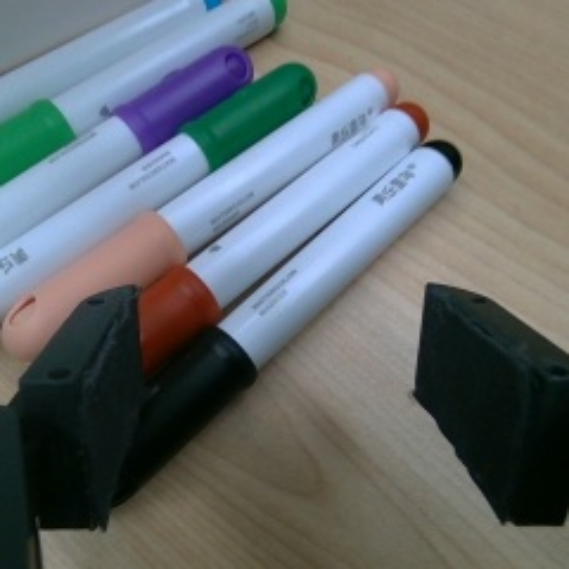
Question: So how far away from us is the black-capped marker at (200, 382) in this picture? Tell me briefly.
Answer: The range from the camera to the black-capped marker at (200, 382) is 11.5 centimetres.

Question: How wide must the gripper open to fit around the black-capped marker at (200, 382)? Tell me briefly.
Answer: The black-capped marker at (200, 382) is roughly 1.4 centimetres across.

